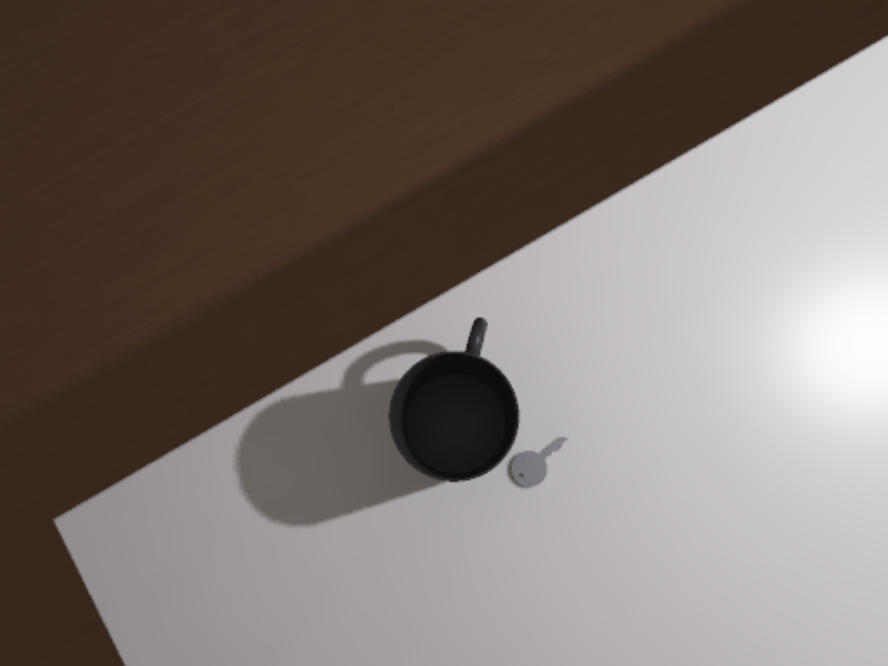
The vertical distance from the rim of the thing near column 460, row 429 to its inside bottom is 10.2 centimeters.
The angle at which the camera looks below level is 81 deg.
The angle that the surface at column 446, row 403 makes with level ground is 0 deg.
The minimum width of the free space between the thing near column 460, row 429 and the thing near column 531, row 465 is 1.2 centimeters.
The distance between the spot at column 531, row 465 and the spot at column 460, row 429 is 6.1 centimeters.
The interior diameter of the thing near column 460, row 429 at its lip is 8.2 centimeters.
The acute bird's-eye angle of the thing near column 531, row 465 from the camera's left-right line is 58 deg.
